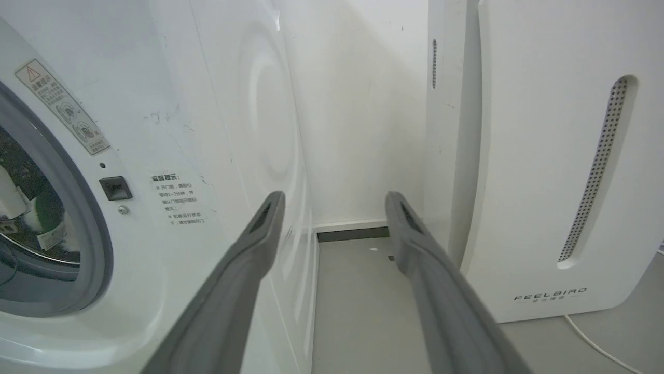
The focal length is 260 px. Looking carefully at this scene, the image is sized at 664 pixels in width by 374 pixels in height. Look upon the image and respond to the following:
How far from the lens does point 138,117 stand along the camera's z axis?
0.586 ft

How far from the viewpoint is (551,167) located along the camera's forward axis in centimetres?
35.7

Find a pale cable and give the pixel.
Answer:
[596,347]

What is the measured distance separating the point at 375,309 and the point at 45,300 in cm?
59.4

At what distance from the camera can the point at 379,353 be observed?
0.537 m

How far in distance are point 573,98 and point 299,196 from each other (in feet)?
1.579

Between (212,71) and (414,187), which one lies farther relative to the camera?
(414,187)

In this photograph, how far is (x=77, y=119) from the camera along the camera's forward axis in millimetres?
200

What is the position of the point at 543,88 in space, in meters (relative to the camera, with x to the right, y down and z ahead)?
(0.271, -0.124, 0.314)

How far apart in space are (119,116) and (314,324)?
0.563m

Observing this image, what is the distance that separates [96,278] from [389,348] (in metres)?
0.533

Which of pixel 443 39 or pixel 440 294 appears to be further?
pixel 443 39

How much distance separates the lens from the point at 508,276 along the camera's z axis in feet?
1.521

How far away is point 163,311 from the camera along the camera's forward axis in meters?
0.270

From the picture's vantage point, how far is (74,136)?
0.206m

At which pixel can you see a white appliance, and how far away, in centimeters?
[544,182], 36.8 centimeters

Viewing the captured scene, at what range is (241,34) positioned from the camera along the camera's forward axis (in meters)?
0.300

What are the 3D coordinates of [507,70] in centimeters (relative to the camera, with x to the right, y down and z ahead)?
(22.0, -14.4, 31.0)

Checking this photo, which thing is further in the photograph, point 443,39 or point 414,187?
point 414,187
